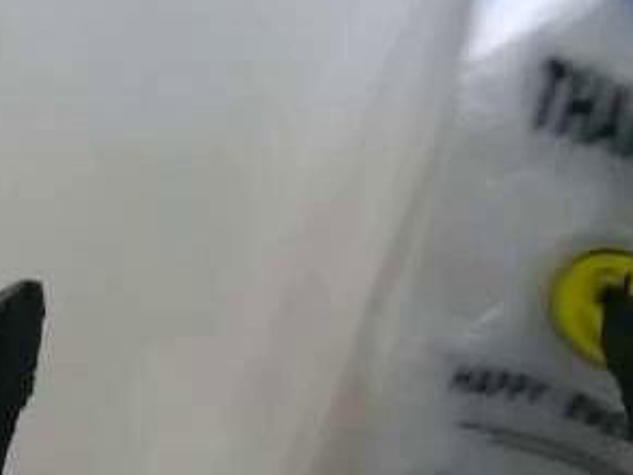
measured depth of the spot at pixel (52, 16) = 38 centimeters
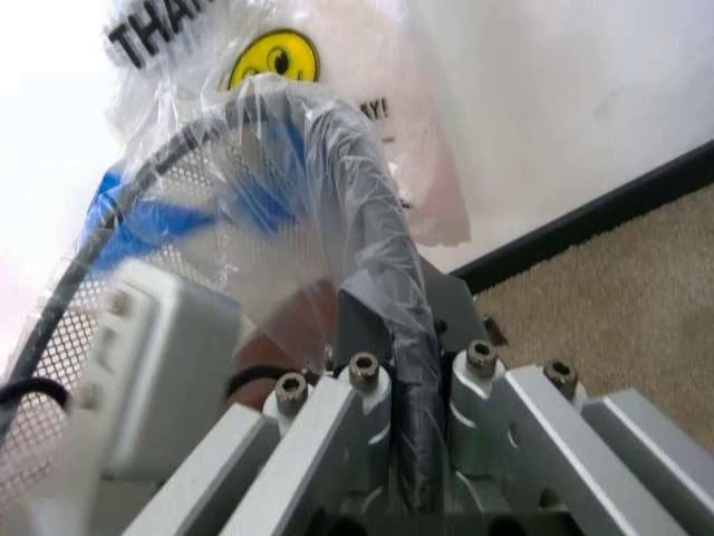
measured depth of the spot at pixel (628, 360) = 43 centimeters
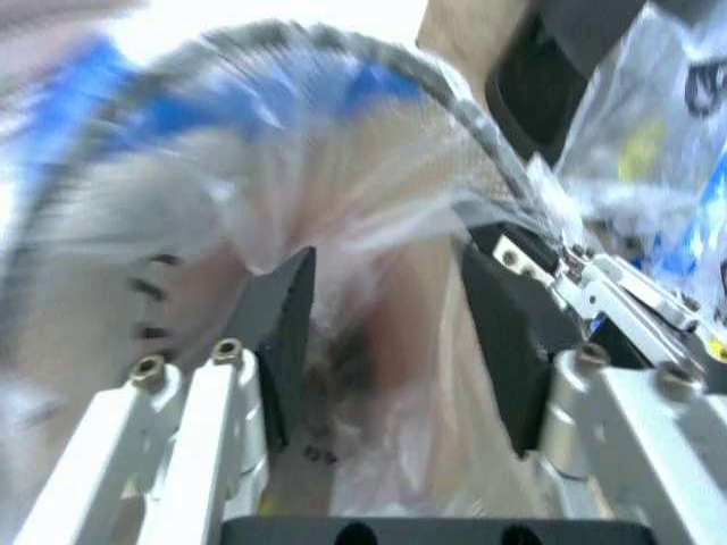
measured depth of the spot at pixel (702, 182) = 52 centimeters
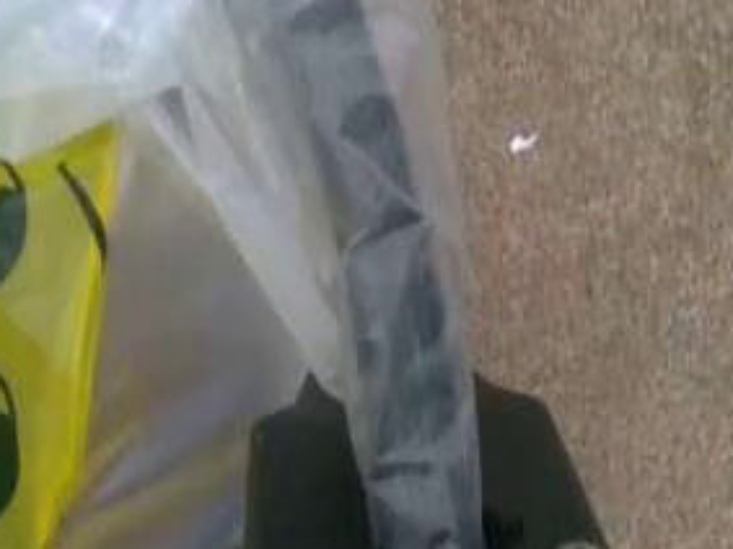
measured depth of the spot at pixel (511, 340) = 34 centimeters
